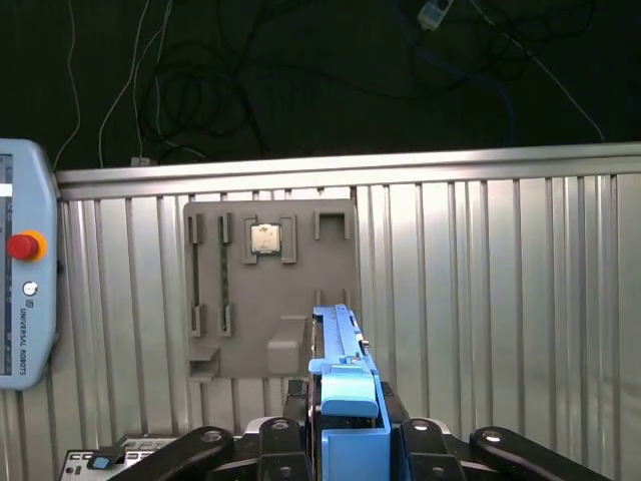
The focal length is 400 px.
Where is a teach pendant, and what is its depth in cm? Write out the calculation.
Location: (20, 271)
Opposite edges: (29, 140), (29, 388)
Span in the image = 388 - 140 = 248 px
Real span ≈ 29.3 cm
Depth = focal length * real span / span in the image = 400 * 29.3 / 248 = 47.3 cm
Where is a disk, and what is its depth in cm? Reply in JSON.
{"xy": [336, 351], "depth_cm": 16.9}
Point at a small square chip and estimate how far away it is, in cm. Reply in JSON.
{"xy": [265, 238], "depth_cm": 47.0}
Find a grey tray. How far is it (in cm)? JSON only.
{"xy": [300, 291], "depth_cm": 48.5}
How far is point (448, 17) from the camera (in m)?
1.285
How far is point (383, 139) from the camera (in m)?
1.308
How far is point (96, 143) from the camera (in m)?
1.329
